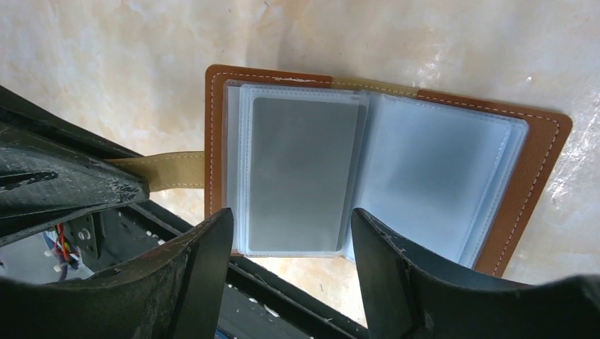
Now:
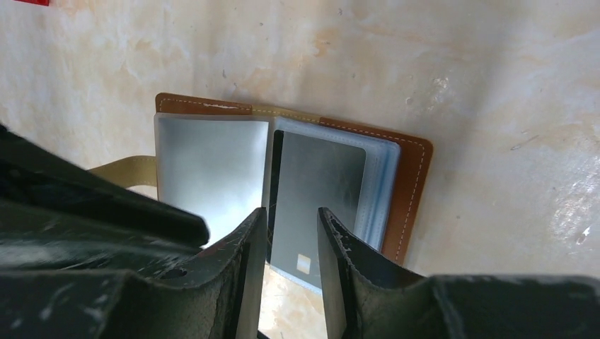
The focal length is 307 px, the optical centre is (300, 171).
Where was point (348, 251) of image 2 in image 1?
on the gripper
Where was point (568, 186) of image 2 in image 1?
out of view
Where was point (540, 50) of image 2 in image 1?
out of view
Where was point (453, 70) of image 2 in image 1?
out of view
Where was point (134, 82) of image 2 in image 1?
[138, 19]
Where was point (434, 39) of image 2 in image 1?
out of view
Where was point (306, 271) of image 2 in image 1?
hidden
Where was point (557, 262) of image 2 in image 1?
out of view
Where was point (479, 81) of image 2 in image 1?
out of view
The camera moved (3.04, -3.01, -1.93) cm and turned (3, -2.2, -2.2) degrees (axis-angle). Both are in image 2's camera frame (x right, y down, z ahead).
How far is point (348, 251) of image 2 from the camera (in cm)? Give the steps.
In image 1: it moves with the camera, so can't triangulate
Depth by eye ~ 9.1 cm
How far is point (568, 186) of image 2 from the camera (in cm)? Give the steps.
In image 1: out of view, so can't triangulate
Depth by eye ~ 11.4 cm
